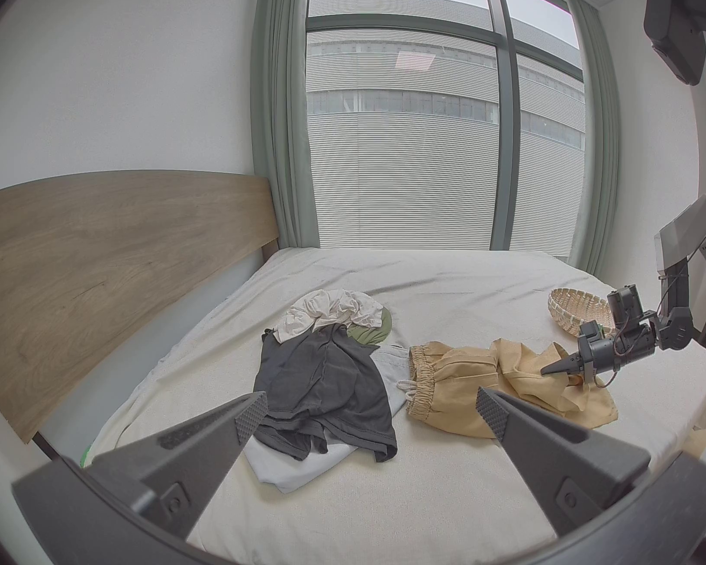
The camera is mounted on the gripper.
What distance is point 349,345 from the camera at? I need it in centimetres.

52.0 cm.

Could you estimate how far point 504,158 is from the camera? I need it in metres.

1.259 m.

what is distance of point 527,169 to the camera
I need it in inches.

48.3 in.

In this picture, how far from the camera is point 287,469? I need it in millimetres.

241 mm.

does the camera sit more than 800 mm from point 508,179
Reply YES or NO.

YES.

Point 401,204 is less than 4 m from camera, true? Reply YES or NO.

YES.

